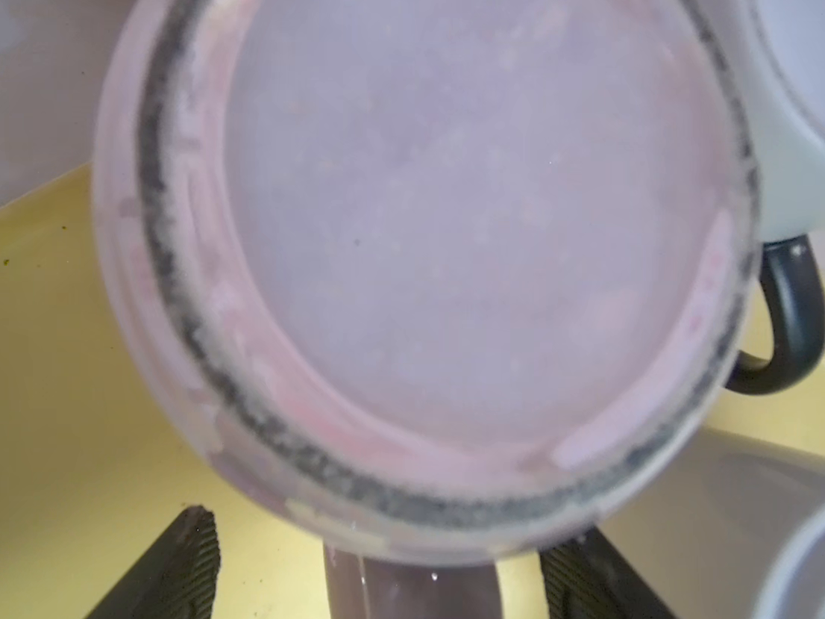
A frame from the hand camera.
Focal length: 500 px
From the fingertips, the distance to the black handle near x=797, y=317 comes to 119 mm.
